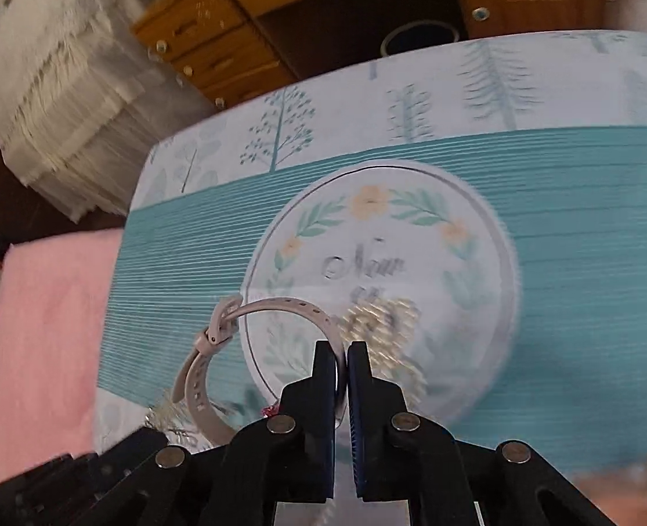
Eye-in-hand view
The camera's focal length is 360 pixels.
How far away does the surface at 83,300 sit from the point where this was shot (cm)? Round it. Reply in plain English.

I'd estimate 66 cm.

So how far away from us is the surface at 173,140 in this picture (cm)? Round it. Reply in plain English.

About 42 cm from the camera.

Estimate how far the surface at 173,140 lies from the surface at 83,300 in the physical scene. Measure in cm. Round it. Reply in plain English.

About 48 cm apart.

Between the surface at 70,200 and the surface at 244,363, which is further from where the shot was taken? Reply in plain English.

The farther one is the surface at 70,200.

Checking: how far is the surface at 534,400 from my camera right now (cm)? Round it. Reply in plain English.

It's about 16 cm away.

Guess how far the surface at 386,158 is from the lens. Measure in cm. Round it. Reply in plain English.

Roughly 26 cm.

